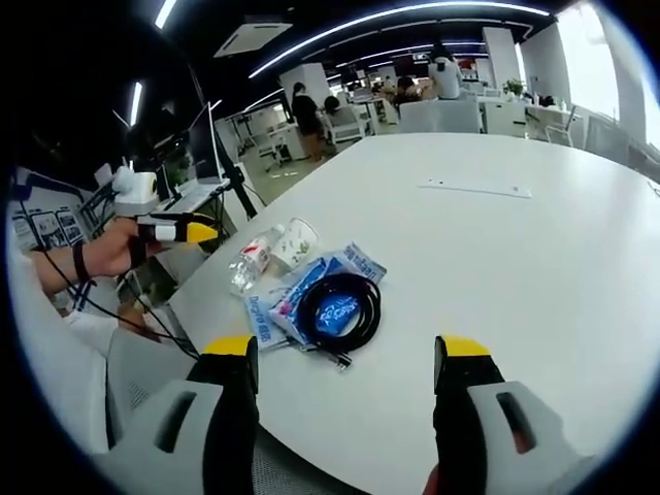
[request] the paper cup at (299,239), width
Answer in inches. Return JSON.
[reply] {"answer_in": 2.1}
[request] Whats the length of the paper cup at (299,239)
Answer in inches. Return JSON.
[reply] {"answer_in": 3.4}
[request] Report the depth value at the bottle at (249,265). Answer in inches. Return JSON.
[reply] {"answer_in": 15.0}
